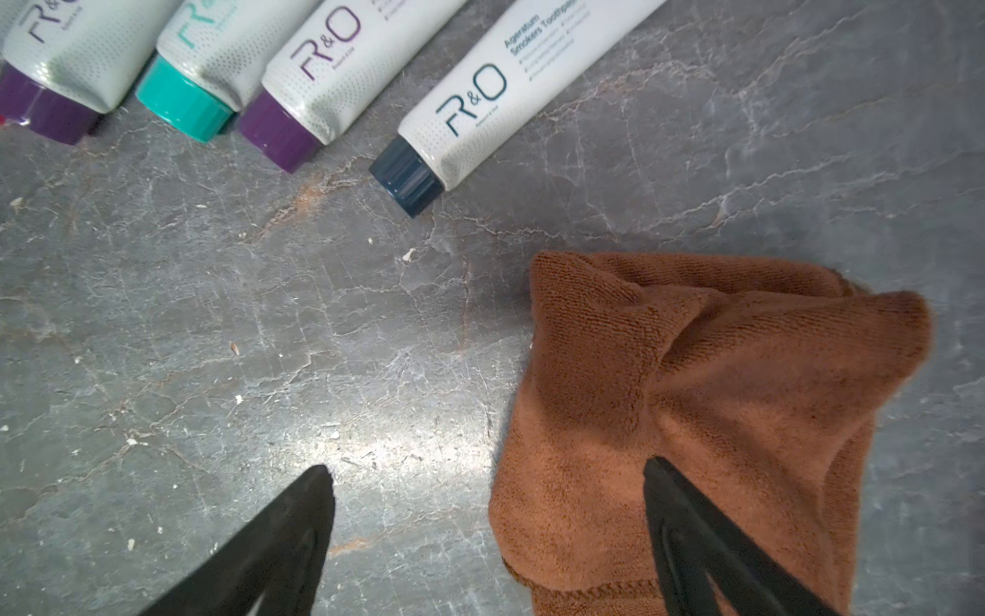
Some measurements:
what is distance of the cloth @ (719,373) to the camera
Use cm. 12.8 cm
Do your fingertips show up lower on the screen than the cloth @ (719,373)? Yes
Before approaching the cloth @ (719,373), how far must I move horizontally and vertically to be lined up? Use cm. Right 8.6 cm; up 0.8 cm
